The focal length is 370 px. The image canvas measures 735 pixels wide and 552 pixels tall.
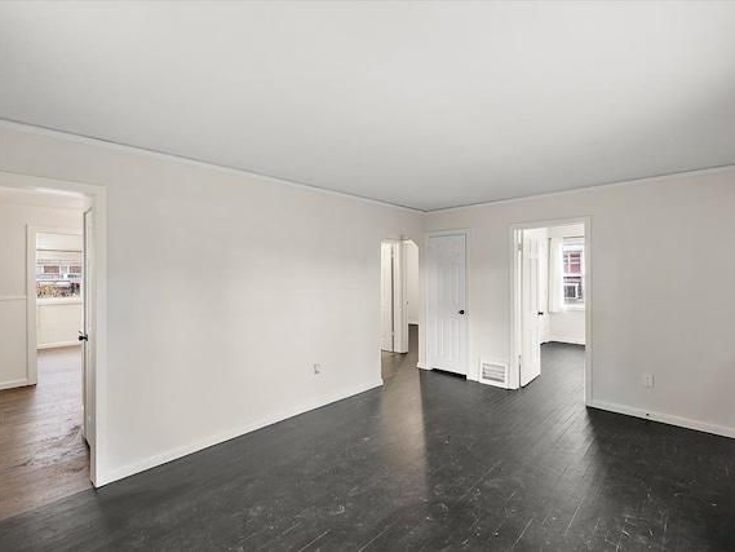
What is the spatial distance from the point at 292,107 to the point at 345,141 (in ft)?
2.09

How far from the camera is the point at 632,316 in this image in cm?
406

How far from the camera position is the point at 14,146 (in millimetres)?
2306

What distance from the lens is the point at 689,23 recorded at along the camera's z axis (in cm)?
151

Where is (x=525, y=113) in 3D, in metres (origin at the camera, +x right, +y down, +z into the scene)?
(0.97, -1.00, 2.30)

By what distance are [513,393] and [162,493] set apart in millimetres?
3927

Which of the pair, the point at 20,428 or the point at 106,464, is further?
the point at 20,428

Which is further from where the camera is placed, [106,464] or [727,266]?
[727,266]

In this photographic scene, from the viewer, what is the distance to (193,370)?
10.3 ft

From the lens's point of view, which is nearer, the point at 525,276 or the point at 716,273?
the point at 716,273

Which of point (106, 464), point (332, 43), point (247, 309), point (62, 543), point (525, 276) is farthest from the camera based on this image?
point (525, 276)

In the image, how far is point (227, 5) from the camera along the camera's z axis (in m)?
1.34

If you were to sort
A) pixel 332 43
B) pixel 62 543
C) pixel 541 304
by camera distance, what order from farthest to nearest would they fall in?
pixel 541 304, pixel 62 543, pixel 332 43

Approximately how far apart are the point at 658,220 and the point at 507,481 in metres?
3.10

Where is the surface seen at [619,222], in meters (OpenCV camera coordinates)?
(2.75, -0.58, 4.13)

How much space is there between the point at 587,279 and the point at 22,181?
521cm

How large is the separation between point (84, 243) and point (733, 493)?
525 cm

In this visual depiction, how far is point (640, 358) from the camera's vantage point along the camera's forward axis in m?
4.02

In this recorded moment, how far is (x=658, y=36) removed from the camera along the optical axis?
158cm

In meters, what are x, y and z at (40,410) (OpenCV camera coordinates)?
(-3.67, 1.51, 4.04)

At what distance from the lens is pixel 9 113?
7.12 ft

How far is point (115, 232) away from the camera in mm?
2708

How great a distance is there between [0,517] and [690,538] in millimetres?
4162
